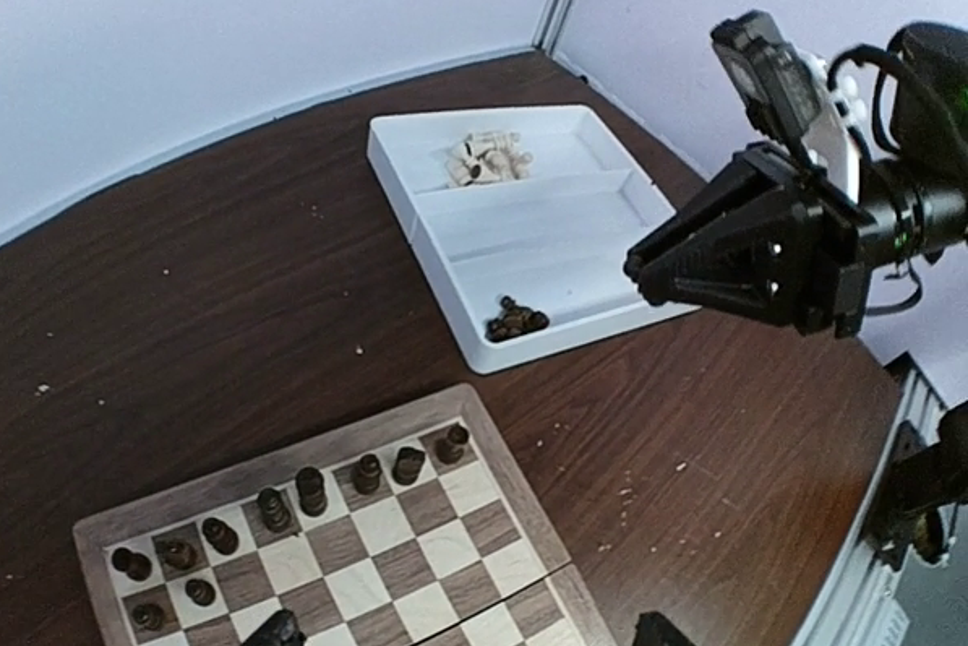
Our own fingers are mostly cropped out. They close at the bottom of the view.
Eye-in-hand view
<question>Tell me the sideways offset of the white three-compartment tray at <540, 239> relative to the end effector.</question>
<answer>Right: 2.6 inches.</answer>
<question>Distance the end effector must still advance to draw even with the board at <393, 572>?</question>
<answer>6.5 inches.</answer>
<question>how much do we shift the wrist sideways to center the fingers on the dark pawn at <133, 564></question>
<answer>Left: 7.3 inches.</answer>
<question>What forward advance puts the fingertips level with the white three-compartment tray?</question>
<answer>17.4 inches.</answer>
<question>Find the left/right offset of the board at <393, 572> relative to the tips of the gripper.</question>
<answer>Left: 1.8 inches.</answer>
